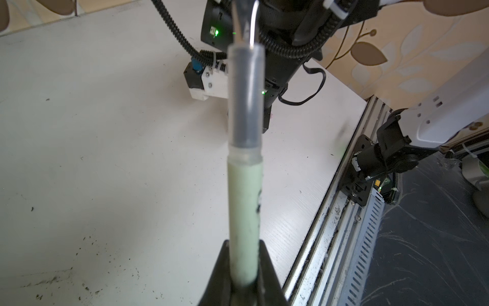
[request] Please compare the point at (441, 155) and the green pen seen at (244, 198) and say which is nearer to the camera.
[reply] The green pen seen at (244, 198).
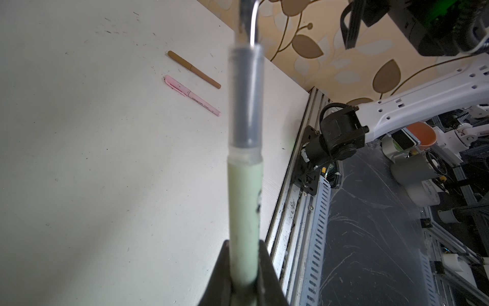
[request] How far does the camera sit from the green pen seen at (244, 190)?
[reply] 0.057m.
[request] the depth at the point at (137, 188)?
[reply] 0.267m.
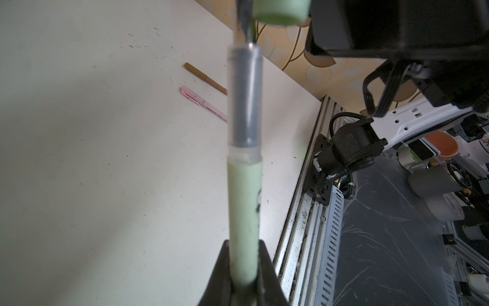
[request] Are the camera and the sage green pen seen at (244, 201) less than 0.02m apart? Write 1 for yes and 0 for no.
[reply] 0
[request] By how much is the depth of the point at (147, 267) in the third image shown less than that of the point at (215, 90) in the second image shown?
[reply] 0.187m.
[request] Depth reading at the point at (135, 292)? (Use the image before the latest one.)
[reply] 0.219m.
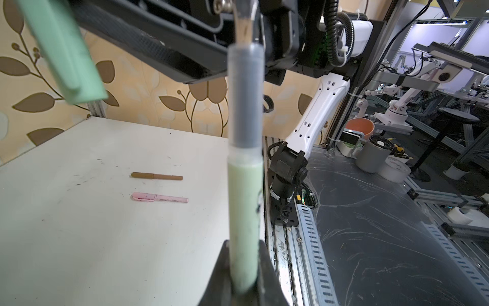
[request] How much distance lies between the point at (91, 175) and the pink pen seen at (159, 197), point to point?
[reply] 0.213m.
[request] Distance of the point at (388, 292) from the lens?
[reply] 0.342m.
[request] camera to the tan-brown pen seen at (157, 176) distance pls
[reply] 0.486m.
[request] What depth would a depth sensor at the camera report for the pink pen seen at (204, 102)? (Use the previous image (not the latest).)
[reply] 0.395m.
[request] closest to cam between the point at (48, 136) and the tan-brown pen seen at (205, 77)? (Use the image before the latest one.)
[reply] The point at (48, 136).
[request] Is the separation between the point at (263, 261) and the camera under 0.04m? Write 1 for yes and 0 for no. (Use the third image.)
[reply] 0
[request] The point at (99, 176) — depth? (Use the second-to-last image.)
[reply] 0.260m.
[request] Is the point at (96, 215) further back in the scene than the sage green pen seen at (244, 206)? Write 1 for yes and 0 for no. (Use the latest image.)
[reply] 1
